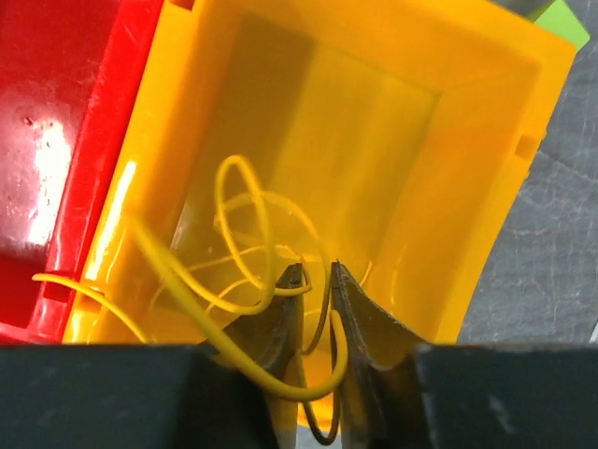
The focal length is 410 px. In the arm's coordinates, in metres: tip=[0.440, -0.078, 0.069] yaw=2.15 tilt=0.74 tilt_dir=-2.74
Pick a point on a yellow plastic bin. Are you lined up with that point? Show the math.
Yellow plastic bin: pixel (448, 186)
Where the gripper would land if lowered straight down: (300, 243)
Offset right in the image ≈ 0.052 m
Offset up in the image ≈ 0.030 m
Image right, in the arm's axes = (cos(yaw), sin(yaw)) = (cos(2.15), sin(2.15)) = (-0.547, 0.837)
Image up, in the arm's axes = (-sin(yaw), cos(yaw)) = (-0.837, -0.547)
Move = offset right × image right + offset up × image up = 0.052 × (-0.547, 0.837) + 0.030 × (-0.837, -0.547) = (-0.054, 0.027) m
Target = tip + move = (0.440, -0.078) + (-0.054, 0.027) = (0.386, -0.051) m
Distance to move = √((-0.054)² + 0.027²) = 0.060 m
Lined up (within 0.02 m)? 0.060 ≥ 0.02, so no
